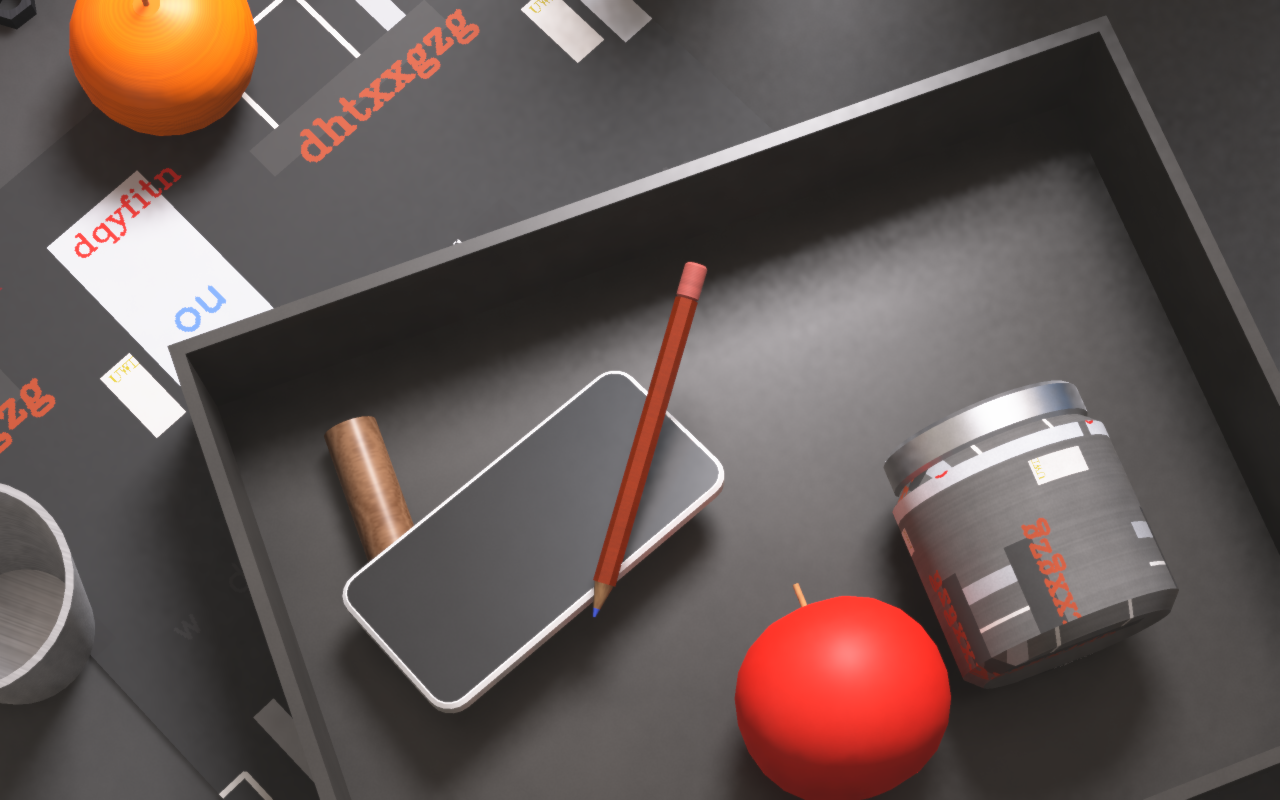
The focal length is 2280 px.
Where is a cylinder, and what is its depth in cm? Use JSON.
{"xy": [369, 483], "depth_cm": 92.1}
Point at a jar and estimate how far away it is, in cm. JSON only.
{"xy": [1027, 534], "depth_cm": 84.8}
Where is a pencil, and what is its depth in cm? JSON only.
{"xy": [648, 432], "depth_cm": 88.9}
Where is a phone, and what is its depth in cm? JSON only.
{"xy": [525, 544], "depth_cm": 90.3}
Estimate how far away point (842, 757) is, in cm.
83.9
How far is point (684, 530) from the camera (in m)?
0.94
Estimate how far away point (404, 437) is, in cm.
95.0
